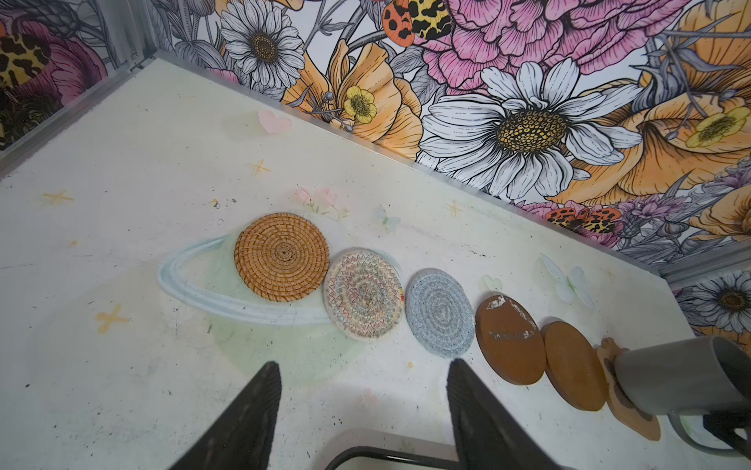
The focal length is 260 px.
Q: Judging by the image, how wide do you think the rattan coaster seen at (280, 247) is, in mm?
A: 106 millimetres.
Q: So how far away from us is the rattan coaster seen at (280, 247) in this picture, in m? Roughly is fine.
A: 0.32 metres.
